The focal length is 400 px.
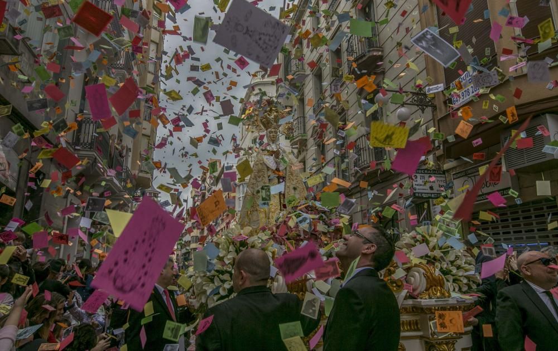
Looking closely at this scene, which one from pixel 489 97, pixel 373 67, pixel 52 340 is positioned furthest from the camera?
pixel 373 67

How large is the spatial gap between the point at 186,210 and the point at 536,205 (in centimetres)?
675

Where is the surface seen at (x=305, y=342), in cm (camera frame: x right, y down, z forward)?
(19, 121, 288)

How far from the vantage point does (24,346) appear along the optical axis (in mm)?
2635

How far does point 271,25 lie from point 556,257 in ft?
12.2

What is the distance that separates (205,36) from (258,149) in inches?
230

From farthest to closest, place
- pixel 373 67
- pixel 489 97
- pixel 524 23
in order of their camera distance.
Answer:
pixel 373 67 > pixel 489 97 > pixel 524 23

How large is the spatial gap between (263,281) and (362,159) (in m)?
10.7

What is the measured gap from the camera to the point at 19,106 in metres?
8.00

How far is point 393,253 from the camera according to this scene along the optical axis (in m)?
2.36

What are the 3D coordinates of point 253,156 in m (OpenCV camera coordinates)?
(-0.69, -0.51, 10.75)

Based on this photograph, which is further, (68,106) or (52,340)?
(68,106)

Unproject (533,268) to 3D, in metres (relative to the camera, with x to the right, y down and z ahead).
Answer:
(1.84, 0.67, 2.85)

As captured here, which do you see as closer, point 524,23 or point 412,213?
point 524,23

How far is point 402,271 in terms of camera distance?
3219 millimetres

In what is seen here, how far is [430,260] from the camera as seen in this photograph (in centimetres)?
355

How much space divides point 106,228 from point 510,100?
36.8 feet

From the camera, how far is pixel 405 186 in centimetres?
1016

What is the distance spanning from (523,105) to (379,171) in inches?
186

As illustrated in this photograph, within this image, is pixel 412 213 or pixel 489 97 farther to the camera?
pixel 412 213

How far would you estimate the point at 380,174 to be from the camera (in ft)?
39.4

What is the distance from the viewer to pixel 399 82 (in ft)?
36.7

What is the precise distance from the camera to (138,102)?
19812mm
